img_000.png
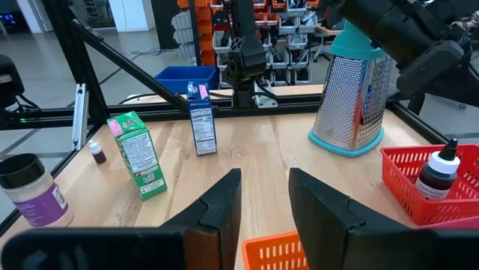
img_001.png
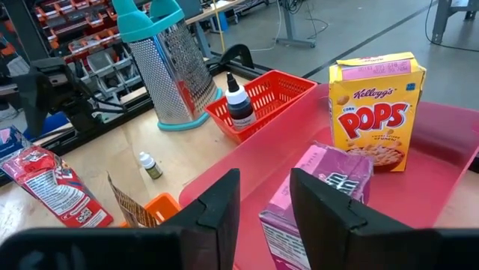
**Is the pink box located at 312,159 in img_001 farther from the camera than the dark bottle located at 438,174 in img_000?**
no

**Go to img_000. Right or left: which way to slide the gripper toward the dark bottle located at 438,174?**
right

